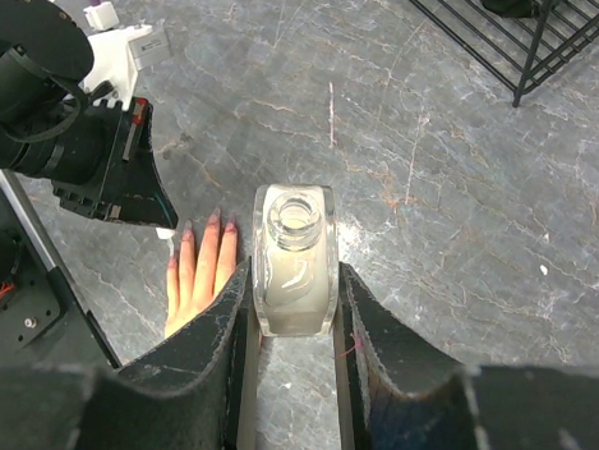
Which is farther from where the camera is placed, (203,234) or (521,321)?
(203,234)

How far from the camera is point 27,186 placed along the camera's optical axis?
22.42 inches

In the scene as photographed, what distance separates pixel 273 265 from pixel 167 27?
1.673 feet

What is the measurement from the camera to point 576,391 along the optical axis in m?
0.04

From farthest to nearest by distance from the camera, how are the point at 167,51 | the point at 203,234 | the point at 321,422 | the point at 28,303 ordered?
the point at 28,303 > the point at 203,234 > the point at 321,422 > the point at 167,51

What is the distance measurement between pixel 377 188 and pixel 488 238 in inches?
4.11

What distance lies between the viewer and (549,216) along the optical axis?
0.41 m

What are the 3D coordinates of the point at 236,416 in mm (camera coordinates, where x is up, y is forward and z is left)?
(-36, 96, 12)

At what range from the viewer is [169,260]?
497 mm

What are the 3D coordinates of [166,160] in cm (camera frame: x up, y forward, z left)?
(6.8, 52.2, 13.9)

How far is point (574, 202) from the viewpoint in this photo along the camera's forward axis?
0.40 metres

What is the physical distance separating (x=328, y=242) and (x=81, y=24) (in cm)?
59.6

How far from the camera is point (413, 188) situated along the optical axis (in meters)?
0.44

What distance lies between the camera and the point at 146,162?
0.41m

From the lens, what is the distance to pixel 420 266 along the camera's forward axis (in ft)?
1.41

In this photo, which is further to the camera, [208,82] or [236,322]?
[208,82]

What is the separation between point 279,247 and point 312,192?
0.65 inches
